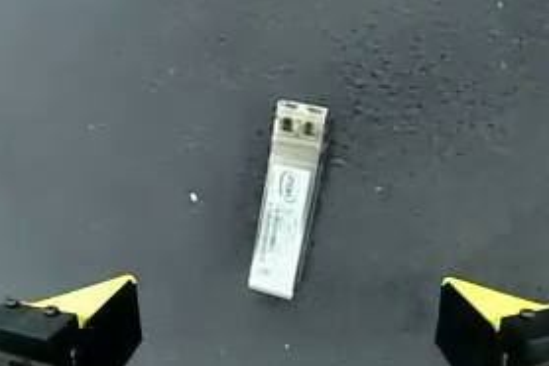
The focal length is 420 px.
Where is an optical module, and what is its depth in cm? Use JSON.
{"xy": [288, 172], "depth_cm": 11.6}
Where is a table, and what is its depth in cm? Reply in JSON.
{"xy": [524, 8], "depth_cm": 10.5}
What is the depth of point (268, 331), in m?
0.125
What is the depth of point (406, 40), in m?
0.115
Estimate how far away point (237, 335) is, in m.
0.128
